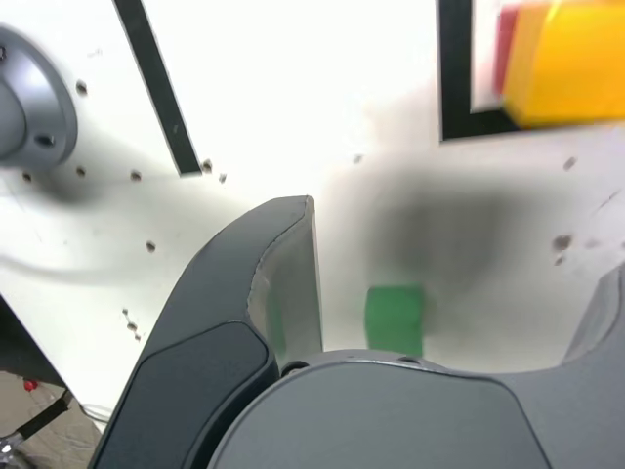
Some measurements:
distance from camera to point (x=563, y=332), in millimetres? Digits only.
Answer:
286
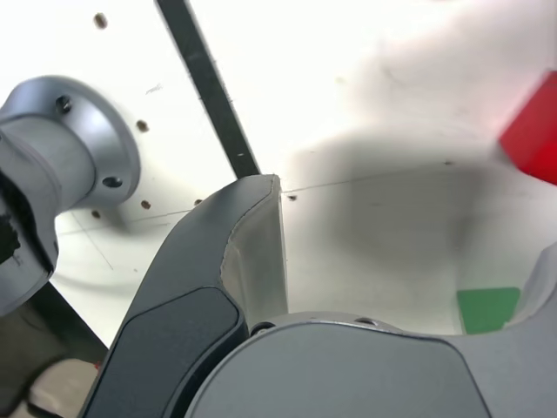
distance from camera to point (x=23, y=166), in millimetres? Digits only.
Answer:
194
